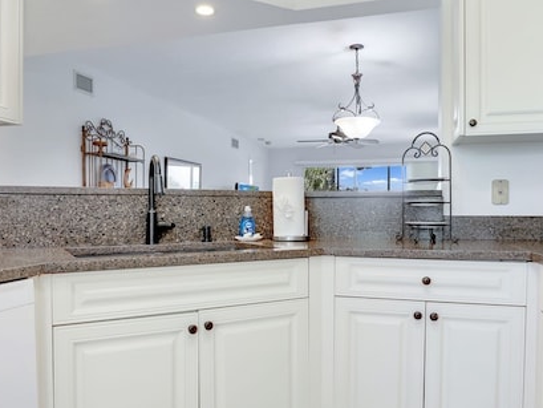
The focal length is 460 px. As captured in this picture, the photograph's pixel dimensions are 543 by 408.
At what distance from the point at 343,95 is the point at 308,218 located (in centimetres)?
376

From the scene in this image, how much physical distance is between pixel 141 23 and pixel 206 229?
1.40 m

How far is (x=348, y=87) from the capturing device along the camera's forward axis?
531 cm

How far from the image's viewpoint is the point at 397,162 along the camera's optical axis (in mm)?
9304

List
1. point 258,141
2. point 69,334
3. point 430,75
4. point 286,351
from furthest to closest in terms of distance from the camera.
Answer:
point 258,141
point 430,75
point 286,351
point 69,334

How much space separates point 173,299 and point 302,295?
488 millimetres

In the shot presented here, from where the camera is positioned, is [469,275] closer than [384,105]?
Yes

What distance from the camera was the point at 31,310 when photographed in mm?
1276

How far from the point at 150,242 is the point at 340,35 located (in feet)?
8.55

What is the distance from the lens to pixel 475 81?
1866mm

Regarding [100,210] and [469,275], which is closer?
[469,275]

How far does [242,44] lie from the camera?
4.01 m

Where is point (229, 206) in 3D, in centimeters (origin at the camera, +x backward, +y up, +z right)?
(-220, -1, -20)

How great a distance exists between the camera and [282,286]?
5.53 ft

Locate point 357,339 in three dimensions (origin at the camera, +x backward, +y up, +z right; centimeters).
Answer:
(-172, -52, 33)

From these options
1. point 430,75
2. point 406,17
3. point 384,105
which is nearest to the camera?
point 406,17

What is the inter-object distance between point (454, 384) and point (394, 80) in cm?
404

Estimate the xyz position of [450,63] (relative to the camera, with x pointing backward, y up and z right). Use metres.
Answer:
(-2.23, 0.69, 0.88)

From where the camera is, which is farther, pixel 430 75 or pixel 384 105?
pixel 384 105

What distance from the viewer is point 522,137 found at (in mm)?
1929

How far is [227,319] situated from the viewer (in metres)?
1.59

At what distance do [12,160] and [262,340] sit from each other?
2.91 m

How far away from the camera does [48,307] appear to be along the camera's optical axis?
135cm
